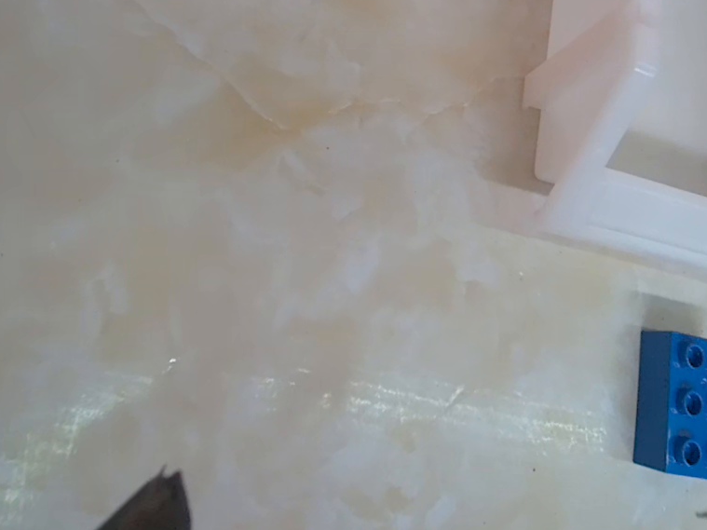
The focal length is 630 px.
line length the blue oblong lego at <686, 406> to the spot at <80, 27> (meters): 0.249
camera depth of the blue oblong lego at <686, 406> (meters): 0.231
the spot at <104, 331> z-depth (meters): 0.211
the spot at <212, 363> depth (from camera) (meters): 0.217
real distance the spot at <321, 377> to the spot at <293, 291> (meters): 0.029
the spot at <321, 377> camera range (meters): 0.224
